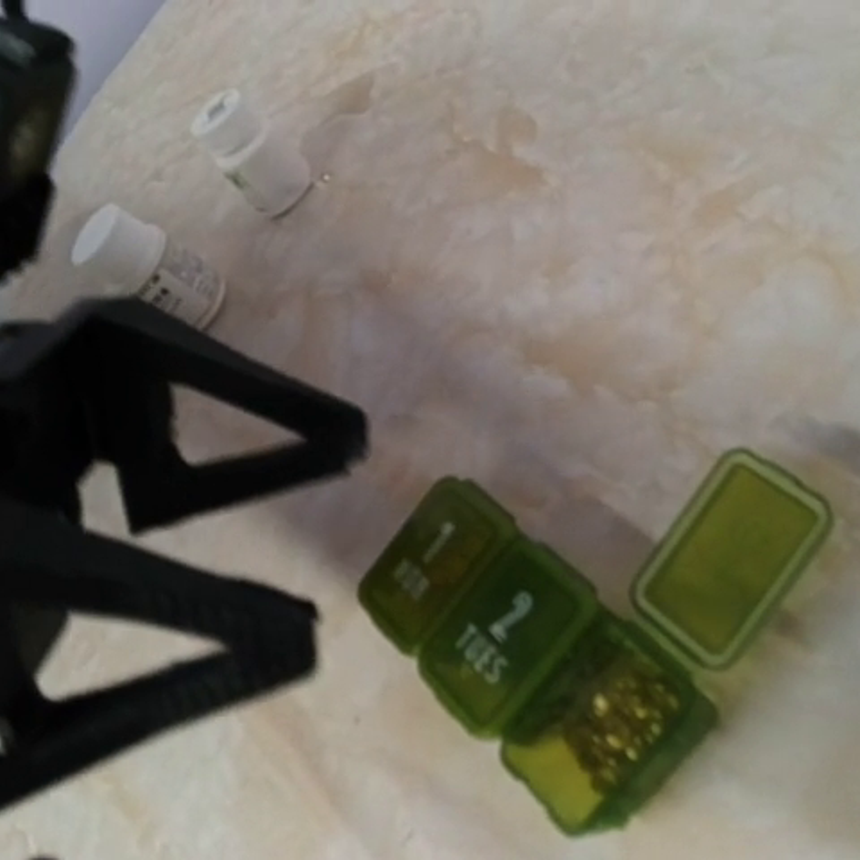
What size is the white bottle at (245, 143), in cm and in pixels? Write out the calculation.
Real size ≈ 5.5 cm
Endpoints: (208, 102), (296, 201)
Apparent size = √((296 − 208)² + (201 − 102)²) = 132 px
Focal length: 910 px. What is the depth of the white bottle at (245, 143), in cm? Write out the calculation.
Depth = focal length × real size ÷ apparent size = 910 × 5.5 ÷ 132 = 37.9 cm
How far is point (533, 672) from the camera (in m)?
0.189
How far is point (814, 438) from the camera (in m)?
0.201
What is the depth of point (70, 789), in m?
0.297
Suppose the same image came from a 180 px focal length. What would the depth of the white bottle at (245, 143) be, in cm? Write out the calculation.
Depth = focal length × real size ÷ apparent size = 180 × 5.5 ÷ 132 = 7.5 cm
